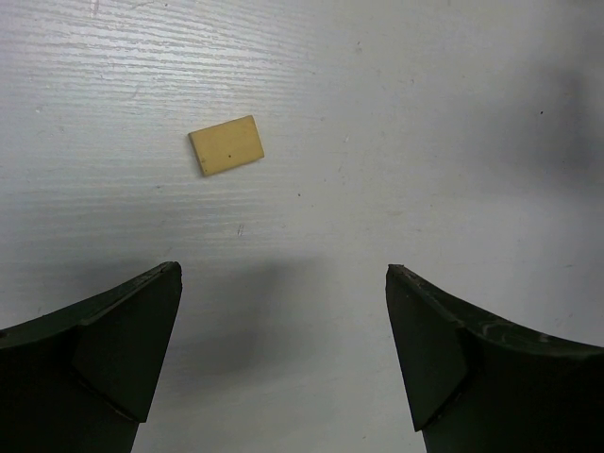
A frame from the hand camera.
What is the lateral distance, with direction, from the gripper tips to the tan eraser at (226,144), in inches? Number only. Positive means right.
-1.1

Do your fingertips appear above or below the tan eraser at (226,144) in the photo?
below

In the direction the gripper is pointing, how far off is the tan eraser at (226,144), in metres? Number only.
0.068

